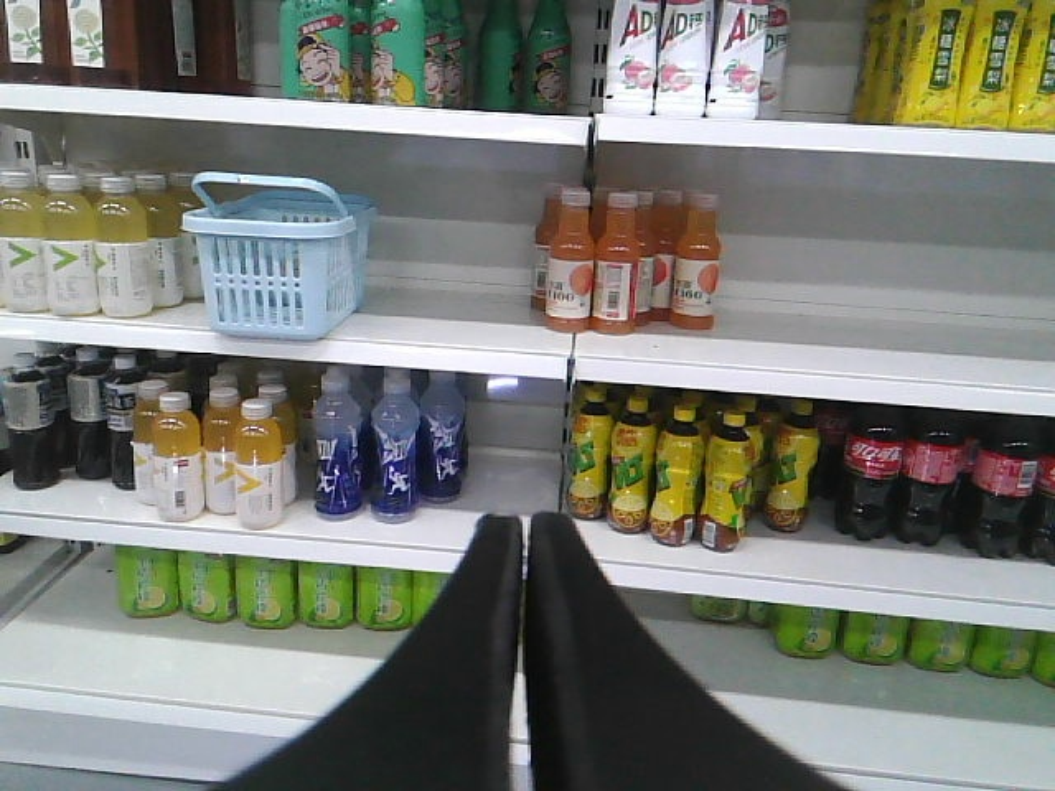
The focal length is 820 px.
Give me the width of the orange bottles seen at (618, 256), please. Approximately 5.9 cm.
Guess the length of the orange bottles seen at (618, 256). Approximately 19.6 cm.
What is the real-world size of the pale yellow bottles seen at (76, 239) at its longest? Approximately 18.3 cm.
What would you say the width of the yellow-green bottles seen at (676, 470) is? Approximately 6.2 cm.
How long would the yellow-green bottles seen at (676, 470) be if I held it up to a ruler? Approximately 21.1 cm.
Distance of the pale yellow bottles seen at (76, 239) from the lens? Approximately 107.2 cm.
